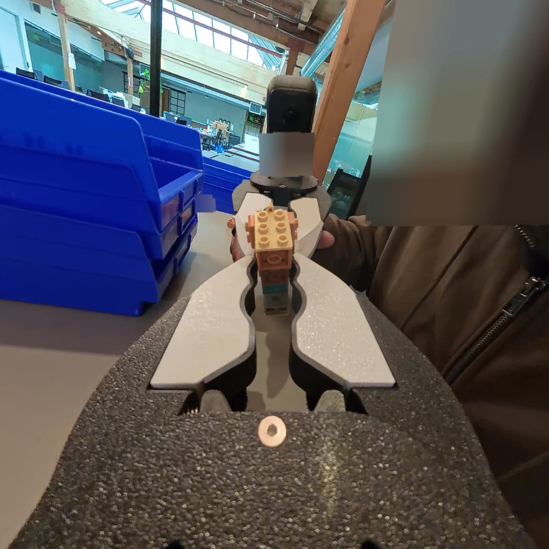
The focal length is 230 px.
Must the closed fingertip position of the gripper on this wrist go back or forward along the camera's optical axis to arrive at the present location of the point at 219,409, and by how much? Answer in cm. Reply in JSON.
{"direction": "back", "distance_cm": 8.7}

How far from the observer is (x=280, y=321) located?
0.985ft

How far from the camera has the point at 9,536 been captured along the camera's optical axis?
108 millimetres

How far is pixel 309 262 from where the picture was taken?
117 millimetres

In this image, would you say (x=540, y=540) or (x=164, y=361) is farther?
(x=540, y=540)

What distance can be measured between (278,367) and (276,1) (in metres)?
6.581

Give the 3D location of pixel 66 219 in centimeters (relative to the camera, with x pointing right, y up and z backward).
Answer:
(-15.6, 4.1, -17.2)

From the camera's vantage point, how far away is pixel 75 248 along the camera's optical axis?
187 millimetres

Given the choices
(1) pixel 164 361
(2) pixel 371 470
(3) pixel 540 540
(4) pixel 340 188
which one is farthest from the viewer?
(4) pixel 340 188

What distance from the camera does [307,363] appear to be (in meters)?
0.069

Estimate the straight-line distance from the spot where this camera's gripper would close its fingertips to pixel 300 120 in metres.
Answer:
0.154

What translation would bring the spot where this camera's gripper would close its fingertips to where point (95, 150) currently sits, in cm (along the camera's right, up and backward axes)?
(-11.8, 7.3, -0.9)

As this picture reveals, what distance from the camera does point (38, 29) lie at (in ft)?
16.027

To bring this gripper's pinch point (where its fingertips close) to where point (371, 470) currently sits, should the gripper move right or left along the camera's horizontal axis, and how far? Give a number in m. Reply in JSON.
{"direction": "right", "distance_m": 0.019}

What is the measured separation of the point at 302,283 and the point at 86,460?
3.23 inches

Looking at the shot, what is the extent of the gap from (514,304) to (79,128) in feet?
1.108

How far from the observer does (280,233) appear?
101 mm

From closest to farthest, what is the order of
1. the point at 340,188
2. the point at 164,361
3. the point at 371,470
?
the point at 371,470, the point at 164,361, the point at 340,188

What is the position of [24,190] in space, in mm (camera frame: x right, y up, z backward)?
(-177, 59, -163)

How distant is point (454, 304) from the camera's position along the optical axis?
0.787ft

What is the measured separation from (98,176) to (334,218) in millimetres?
343

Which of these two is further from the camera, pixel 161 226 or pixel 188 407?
pixel 161 226

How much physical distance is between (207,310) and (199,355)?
2.0 cm

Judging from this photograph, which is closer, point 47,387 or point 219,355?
point 219,355

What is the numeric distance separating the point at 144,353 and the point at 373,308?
0.081 metres

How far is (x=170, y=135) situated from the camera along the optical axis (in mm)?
325

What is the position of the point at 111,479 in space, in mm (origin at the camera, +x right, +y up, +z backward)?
(-31, -38, -43)
